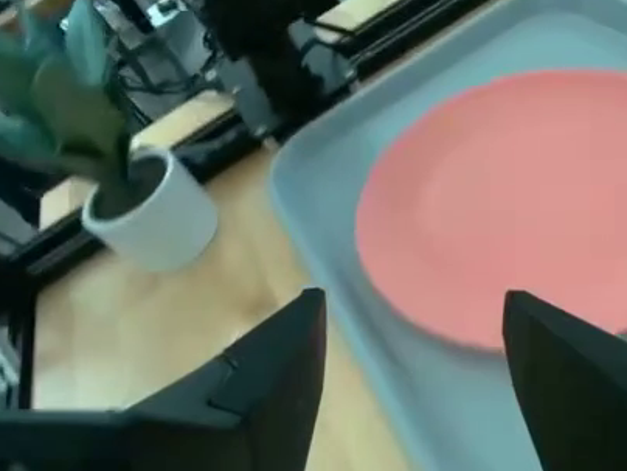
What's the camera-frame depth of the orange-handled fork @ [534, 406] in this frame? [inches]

No orange-handled fork in this image

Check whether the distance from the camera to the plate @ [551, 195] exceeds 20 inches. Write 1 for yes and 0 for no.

0

